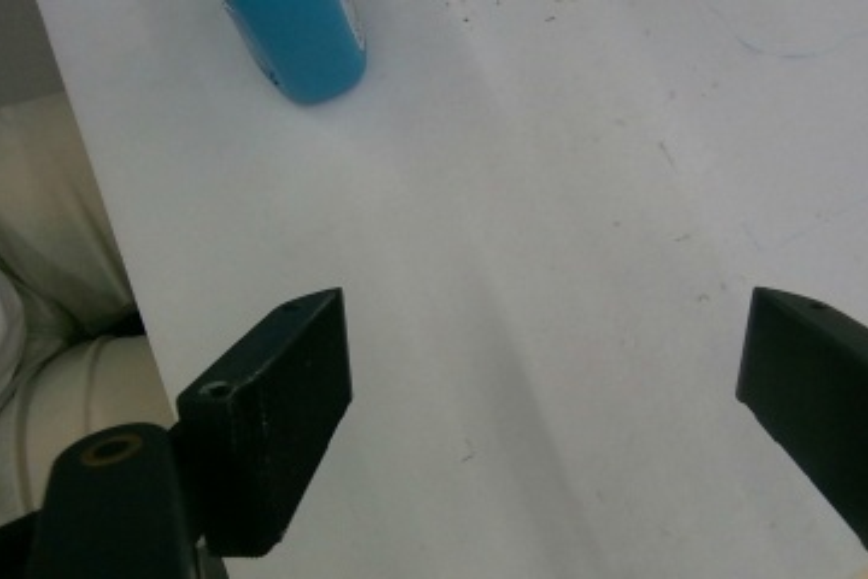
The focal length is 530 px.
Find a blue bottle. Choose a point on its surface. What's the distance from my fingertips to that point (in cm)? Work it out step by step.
Where the fingertips would meet: pixel (537, 319), depth: about 11.2 cm
Blue bottle: pixel (302, 32), depth: about 19.6 cm
Ahead = object depth - fingertip depth = 19.6 - 11.2 = 8.4 cm
Right of the fingertips: about -8.1 cm
Down from the fingertips: about -10.3 cm
Distance = sqrt(ahead^2 + right^2 + down^2) = sqrt(8.4^2 + (-8.1)^2 + (-10.3)^2) = 15.6 cm
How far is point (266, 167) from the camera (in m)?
0.236
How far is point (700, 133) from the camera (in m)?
0.240
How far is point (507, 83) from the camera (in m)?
0.247
